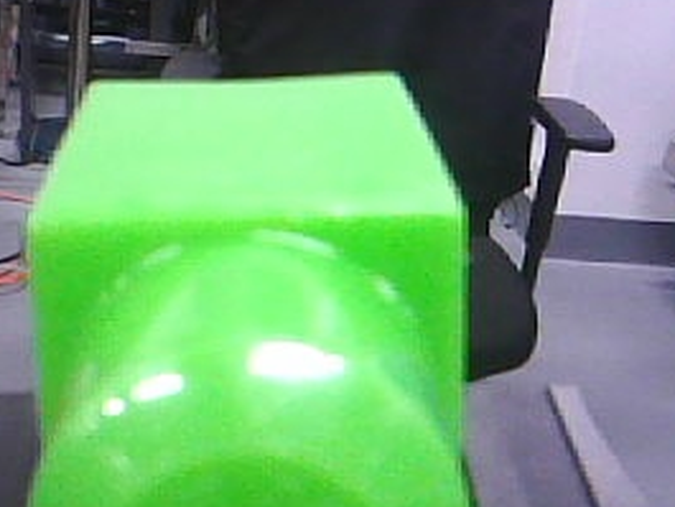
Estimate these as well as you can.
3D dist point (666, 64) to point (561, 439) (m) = 3.407
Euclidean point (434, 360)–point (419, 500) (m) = 0.012
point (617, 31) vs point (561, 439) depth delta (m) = 3.189
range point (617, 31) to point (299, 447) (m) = 3.350
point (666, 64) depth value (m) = 3.364
